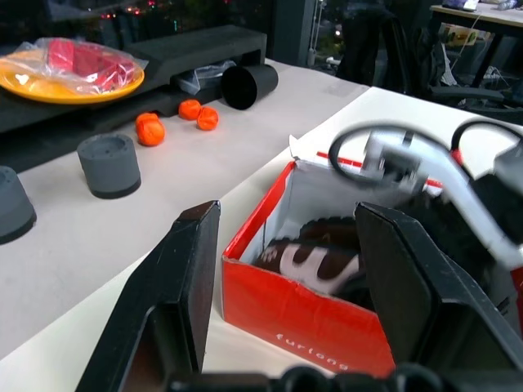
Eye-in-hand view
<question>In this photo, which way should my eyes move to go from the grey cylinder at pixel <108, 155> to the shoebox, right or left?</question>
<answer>right</answer>
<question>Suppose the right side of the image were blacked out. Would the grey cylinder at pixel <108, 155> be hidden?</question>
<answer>no</answer>
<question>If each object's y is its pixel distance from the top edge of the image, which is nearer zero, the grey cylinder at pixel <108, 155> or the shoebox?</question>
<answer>the grey cylinder</answer>
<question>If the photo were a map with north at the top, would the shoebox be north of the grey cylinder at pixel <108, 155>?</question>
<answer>no</answer>
